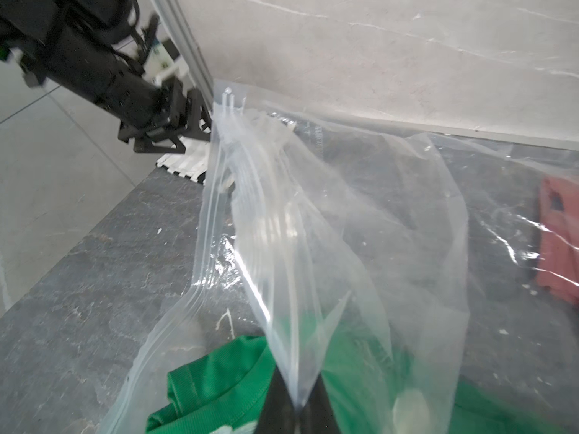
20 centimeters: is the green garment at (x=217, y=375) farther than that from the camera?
yep

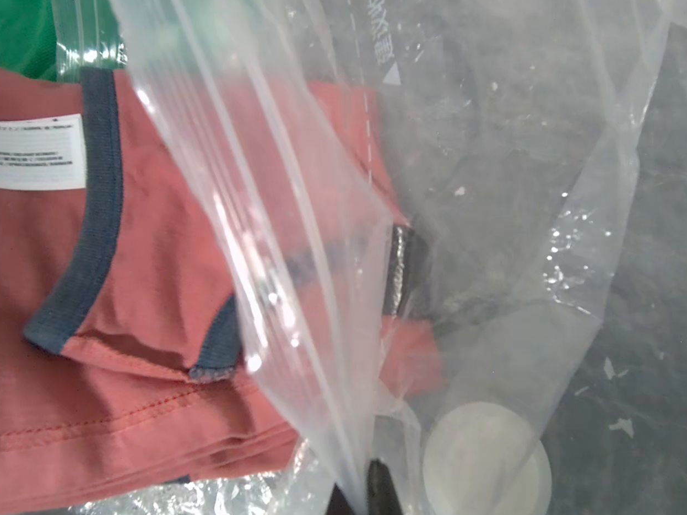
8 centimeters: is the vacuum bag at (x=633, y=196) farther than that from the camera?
yep

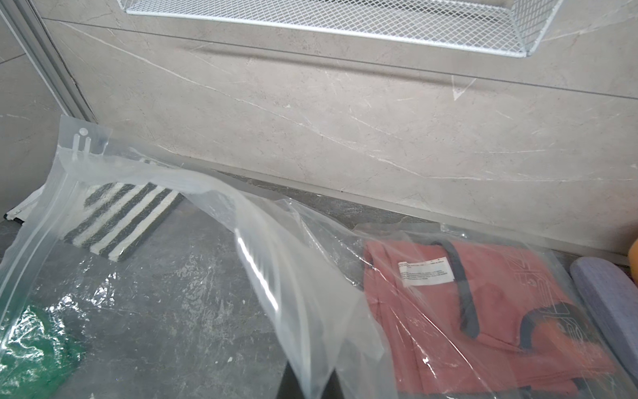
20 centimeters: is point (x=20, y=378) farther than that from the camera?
yep

